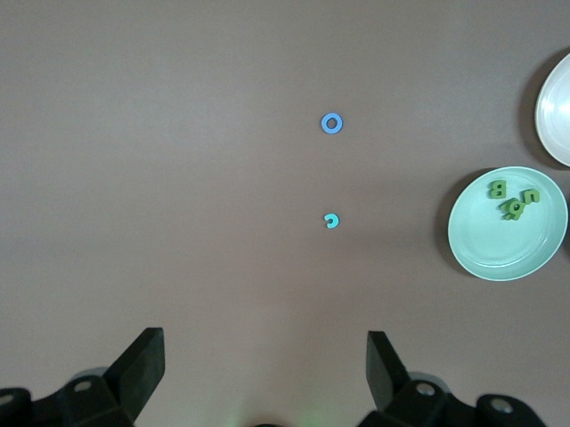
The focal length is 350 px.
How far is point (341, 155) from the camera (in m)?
0.58
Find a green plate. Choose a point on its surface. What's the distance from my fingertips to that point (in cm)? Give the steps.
Where the fingertips would meet: at (266, 347), depth ≈ 16.4 cm
Green plate: at (497, 248), depth ≈ 60.1 cm
Ahead = object depth − fingertip depth = 60.1 − 16.4 = 43.7 cm
Right of the fingertips ≈ 37.8 cm
Down from the fingertips ≈ -0.7 cm
Total distance = √(ahead² + right² + down²) = √(43.7² + 37.8² + (-0.7)²) = 57.8 cm
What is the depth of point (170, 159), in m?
0.58
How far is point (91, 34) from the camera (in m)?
0.54
